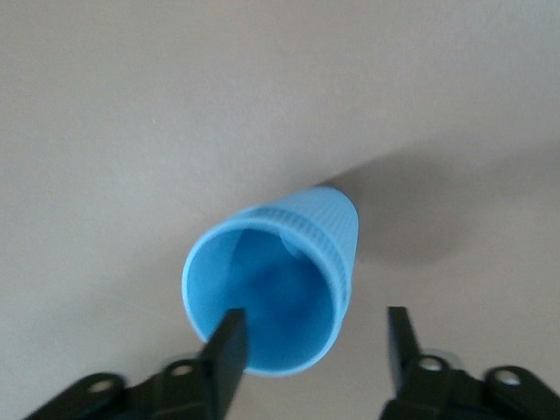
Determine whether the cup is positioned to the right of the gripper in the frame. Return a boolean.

False

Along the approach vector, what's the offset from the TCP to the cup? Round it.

4in

